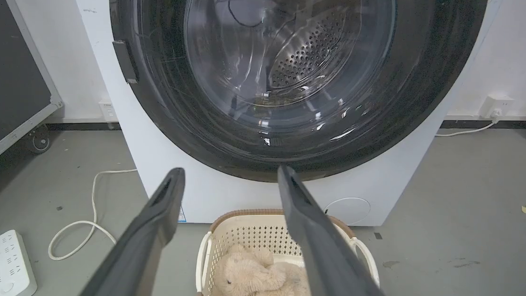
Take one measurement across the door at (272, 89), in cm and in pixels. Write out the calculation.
True size ~ 47.0 cm
Opposite edges: (132, 89), (449, 89)
Size in the image = 449 - 132 = 317 px
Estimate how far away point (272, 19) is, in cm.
35.7
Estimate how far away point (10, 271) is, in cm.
55.1
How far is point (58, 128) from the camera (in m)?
1.13
